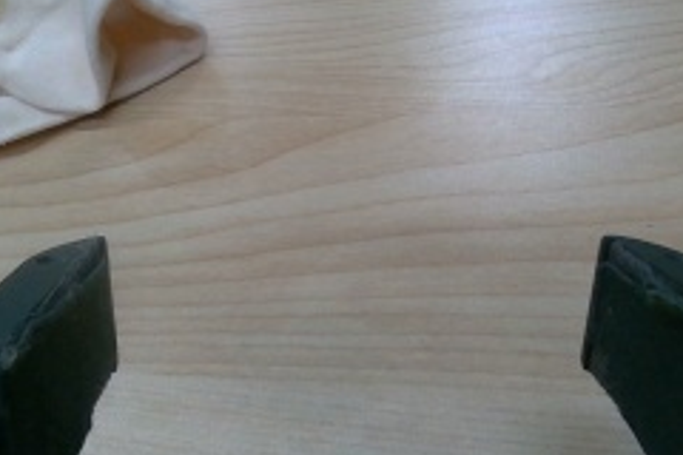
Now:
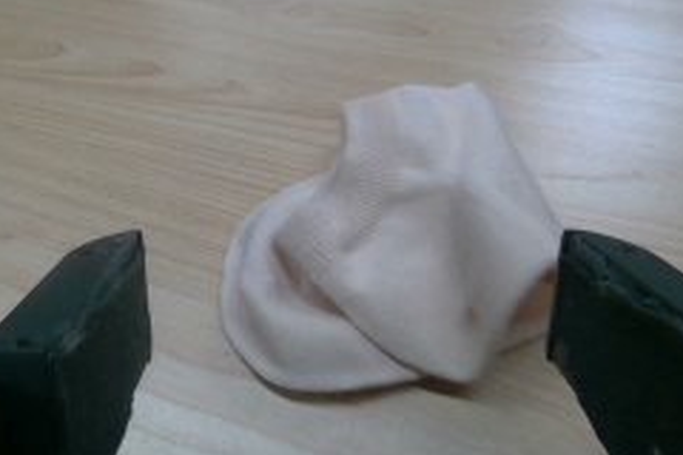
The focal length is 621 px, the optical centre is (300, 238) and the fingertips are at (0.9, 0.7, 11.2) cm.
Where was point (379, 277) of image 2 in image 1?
[29, 58]
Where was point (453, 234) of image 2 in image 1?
[85, 18]
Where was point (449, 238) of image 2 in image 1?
[84, 22]
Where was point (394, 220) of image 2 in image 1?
[46, 23]
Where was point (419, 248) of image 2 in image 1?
[64, 36]
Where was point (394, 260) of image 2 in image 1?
[43, 47]
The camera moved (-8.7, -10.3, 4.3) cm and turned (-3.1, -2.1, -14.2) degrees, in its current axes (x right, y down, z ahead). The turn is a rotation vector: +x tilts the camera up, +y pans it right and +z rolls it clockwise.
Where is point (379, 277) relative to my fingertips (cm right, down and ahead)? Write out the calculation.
Same point in image 1: (29, 58)
Lens distortion: small
Corrected for the turn = (29, 58) rotated by (3.1, 2.1, 14.2) degrees = (107, -35)
Shift in y = -35 - 277 = -312 px
Pixels from centre = -35 - 238 = -273 px
Depth = (focal length * move down - pixels from centre * move ahead) / shift = (621 * (-10.3) - (-273) * 4.3) / (-312) = (-6396.3 - (-1173.9)) / (-312) = -5222.4 / (-312) = 16.7 cm
Right of the camera = (x - centre x) * depth / focal length = (379 - 300) * 16.7 / 621 = 2.1 cm
Down from the camera = (y - centre y) * depth / focal length = (277 - 238) * 16.7 / 621 = 1.0 cm
From the fingertips = (right, down, depth) - fingertips = (2.1, 1.0, 16.7) - (0.9, 0.7, 11.2) = (1.2, 0.3, 5.5) cm
Would the fingertips close on that exact spot? no
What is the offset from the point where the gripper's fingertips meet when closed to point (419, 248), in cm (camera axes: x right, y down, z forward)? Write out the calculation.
Same point in image 1: (64, 36)
Lens distortion: small
Corrected for the turn = (64, 36) rotated by (3.1, 2.1, 14.2) degrees = (146, -49)
Shift in y = -49 - 248 = -297 px
Pixels from centre = -49 - 238 = -287 px
Depth = (focal length * move down - pixels from centre * move ahead) / shift = (621 * (-10.3) - (-287) * 4.3) / (-297) = (-6396.3 - (-1234.1)) / (-297) = -5162.2 / (-297) = 17.4 cm
Right of the camera = (x - centre x) * depth / focal length = (419 - 300) * 17.4 / 621 = 3.3 cm
Down from the camera = (y - centre y) * depth / focal length = (248 - 238) * 17.4 / 621 = 0.3 cm
From the fingertips = (right, down, depth) - fingertips = (3.3, 0.3, 17.4) - (0.9, 0.7, 11.2) = (2.4, -0.4, 6.2) cm
Would the fingertips close on that exact spot? no
